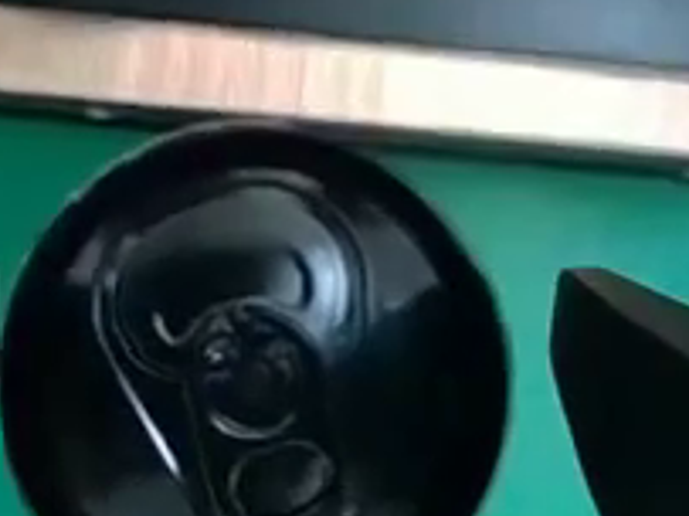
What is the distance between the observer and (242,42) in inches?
8.83

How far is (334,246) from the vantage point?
0.12m

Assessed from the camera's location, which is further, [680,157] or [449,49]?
[680,157]

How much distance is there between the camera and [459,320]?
11.9 centimetres

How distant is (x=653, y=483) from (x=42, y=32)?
0.16 metres

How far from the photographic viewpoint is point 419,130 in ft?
0.76

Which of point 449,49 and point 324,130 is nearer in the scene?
point 449,49

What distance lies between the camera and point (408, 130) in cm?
23.3

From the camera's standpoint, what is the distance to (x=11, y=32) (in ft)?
0.71

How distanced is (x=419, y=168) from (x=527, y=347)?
0.168ft

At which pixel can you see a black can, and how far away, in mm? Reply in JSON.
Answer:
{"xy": [252, 388], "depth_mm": 113}

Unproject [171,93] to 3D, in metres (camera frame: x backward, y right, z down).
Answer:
(-0.223, -0.036, -0.034)

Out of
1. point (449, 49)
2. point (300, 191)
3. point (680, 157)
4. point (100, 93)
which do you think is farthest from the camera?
point (680, 157)

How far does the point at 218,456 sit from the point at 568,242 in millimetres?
188

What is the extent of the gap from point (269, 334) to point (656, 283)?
195 mm

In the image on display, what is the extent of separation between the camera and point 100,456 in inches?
4.43

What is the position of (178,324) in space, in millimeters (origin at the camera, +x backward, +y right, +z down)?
(-113, -17, 7)

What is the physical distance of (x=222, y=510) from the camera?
0.11 m
